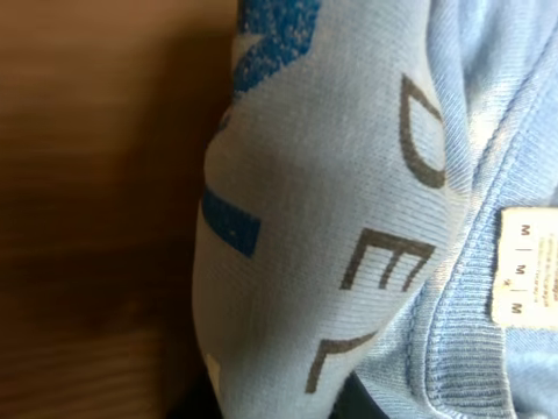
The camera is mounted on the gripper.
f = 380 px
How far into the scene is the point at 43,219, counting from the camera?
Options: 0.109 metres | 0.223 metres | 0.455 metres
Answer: 0.109 metres
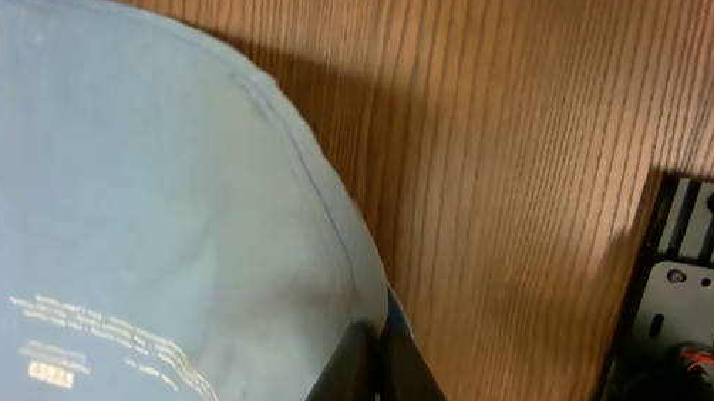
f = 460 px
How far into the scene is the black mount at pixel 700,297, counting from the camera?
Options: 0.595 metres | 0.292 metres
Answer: 0.292 metres
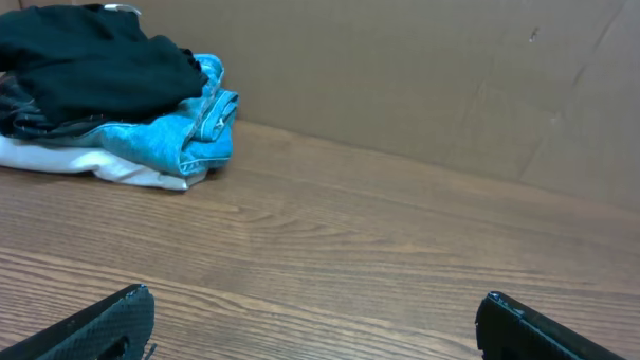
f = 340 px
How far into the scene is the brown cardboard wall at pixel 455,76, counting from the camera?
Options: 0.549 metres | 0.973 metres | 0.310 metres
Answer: 0.549 metres
